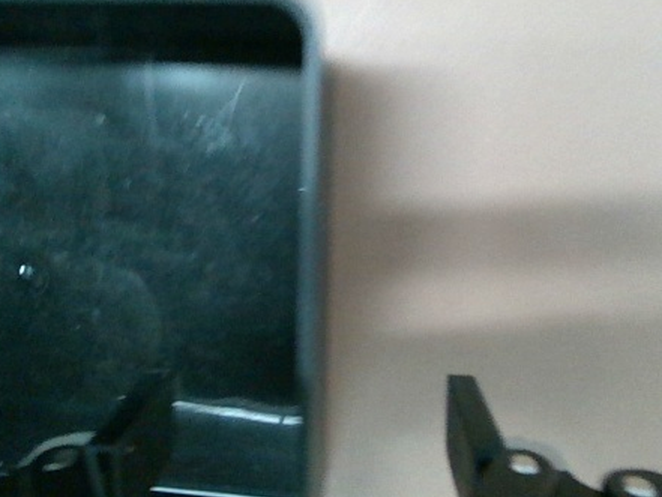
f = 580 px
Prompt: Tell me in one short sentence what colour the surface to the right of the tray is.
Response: The surface is a pale pinkish beige.

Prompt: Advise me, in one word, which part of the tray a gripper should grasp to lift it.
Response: Rim

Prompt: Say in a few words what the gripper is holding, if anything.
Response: Nothing, it's open and empty

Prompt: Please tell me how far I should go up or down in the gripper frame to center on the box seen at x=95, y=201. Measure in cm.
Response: up 3.9 centimetres

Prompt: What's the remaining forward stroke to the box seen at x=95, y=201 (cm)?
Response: approx. 12.3 centimetres

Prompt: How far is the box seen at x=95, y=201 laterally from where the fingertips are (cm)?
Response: left 11.3 centimetres

